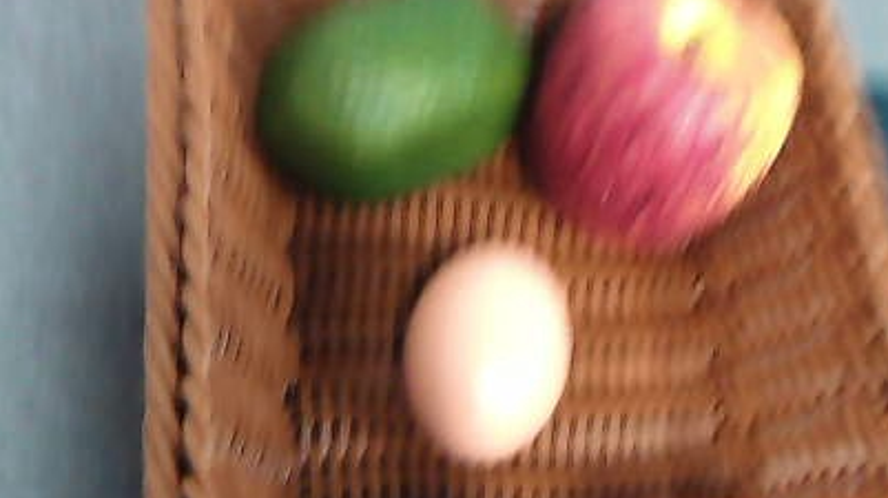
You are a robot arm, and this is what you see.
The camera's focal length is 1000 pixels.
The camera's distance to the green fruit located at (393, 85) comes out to 25.1 centimetres.
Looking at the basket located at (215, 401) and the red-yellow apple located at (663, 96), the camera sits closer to the basket.
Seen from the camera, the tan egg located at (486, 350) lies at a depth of 24.8 centimetres.
